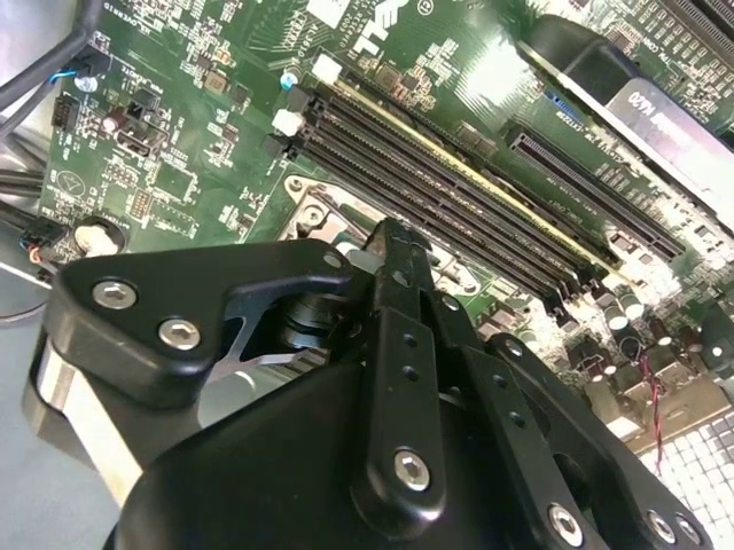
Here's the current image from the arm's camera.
From the viewpoint of this photo, pixel (559, 434) is ten centimetres away.
In camera coordinates, pixel (567, 78) has a depth of ten centimetres.
Relative to the camera, pixel (518, 127) sits at a depth of sixteen centimetres.
From the lens, pixel (304, 178) is about nineteen centimetres away.
As for pixel (528, 402) and pixel (17, 385), the farther away is pixel (17, 385).
The image puts pixel (439, 219) at a depth of twenty centimetres.
Pixel (304, 178) and pixel (528, 402) sit about thirteen centimetres from each other.
